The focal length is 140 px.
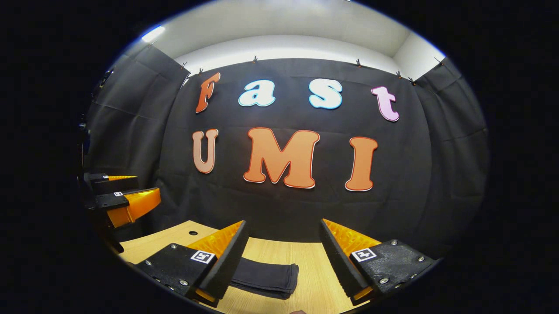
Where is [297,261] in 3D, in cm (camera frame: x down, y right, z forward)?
(49.3, 7.3, 44.8)

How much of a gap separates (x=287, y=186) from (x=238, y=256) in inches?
22.58

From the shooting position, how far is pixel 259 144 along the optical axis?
68.8cm

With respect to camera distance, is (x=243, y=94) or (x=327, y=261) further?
(x=243, y=94)

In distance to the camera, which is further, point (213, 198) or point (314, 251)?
point (213, 198)

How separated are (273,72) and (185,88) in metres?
0.729

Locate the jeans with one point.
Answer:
(267, 277)

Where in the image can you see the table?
(305, 270)

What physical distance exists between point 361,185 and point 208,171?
0.851 meters

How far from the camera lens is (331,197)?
25.10 inches

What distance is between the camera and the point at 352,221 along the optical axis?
625 mm

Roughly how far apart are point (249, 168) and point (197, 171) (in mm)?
369

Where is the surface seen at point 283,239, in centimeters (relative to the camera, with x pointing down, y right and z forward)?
(49.2, 1.5, 66.1)

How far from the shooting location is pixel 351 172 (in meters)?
0.630

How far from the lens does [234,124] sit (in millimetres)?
726

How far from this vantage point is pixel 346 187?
2.065 feet

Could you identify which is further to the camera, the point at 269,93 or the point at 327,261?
the point at 269,93

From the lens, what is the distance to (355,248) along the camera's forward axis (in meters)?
0.073

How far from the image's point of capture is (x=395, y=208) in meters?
0.583
